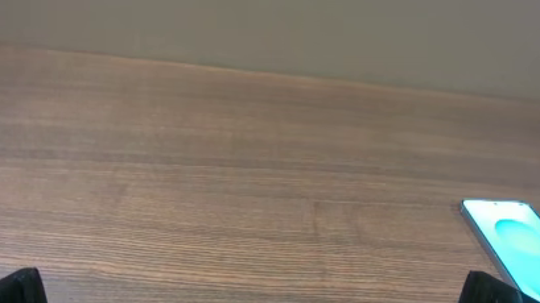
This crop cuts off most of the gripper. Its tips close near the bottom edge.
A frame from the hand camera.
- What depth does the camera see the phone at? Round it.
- It's about 34 cm away.
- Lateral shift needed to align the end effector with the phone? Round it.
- From here, 22 cm to the right.
